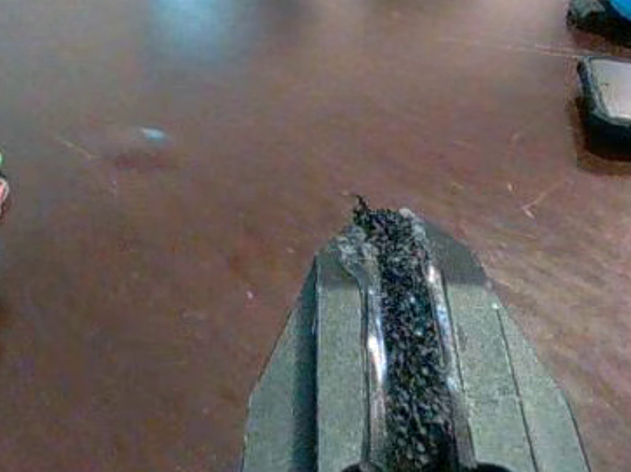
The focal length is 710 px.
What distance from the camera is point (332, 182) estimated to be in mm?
325

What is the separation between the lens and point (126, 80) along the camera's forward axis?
0.393m

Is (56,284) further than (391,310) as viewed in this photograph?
Yes

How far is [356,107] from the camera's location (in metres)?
0.377

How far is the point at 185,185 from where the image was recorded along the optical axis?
0.320m

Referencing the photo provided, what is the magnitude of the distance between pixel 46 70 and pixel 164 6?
10.8cm

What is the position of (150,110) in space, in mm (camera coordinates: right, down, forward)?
(-86, -66, 368)

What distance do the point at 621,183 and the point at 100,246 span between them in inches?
9.22

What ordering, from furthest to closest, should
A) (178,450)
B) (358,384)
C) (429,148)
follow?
(429,148) > (178,450) > (358,384)

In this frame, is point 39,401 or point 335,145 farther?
point 335,145

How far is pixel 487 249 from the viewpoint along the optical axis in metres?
0.292

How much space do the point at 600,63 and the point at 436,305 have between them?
1.144ft

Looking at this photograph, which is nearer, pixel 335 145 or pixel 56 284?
pixel 56 284

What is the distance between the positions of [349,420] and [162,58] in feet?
1.232

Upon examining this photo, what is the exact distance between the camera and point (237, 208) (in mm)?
309

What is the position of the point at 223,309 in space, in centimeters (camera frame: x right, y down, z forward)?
(-3.3, 2.6, 26.4)

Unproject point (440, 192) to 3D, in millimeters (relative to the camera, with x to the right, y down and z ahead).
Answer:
(56, -20, 321)

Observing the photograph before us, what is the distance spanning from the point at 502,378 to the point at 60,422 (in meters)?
0.184

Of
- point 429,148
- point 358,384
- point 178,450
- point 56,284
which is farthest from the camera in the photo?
point 429,148

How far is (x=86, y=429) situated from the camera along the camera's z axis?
0.737 feet

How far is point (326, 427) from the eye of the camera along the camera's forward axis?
71mm

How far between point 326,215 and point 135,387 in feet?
0.362

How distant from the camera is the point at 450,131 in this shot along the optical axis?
36.0cm
